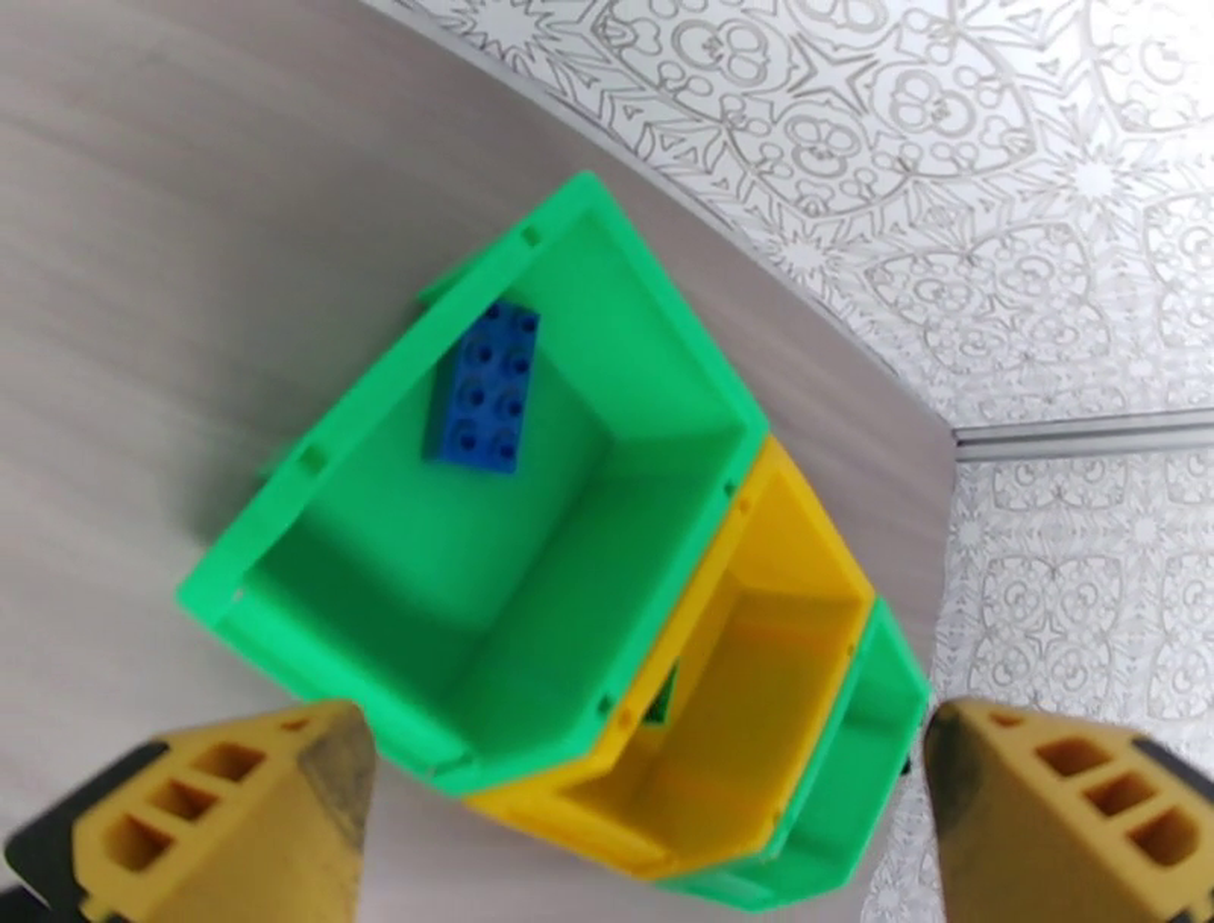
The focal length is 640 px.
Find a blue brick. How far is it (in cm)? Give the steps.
Position in the image: (486, 389)
Edges: (438, 376), (525, 391)
Size in pixels = sqrt((525 - 438)^2 + (391 - 376)^2) = 88 px
True size ≈ 3.3 cm
Distance from the camera = focal length * true size / size in pixels = 640 * 3.3 / 88 = 24.0 cm
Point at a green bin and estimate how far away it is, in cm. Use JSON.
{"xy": [311, 456], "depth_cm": 13.3}
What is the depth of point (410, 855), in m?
0.207
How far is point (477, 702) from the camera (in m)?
0.208
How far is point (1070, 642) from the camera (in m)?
0.485
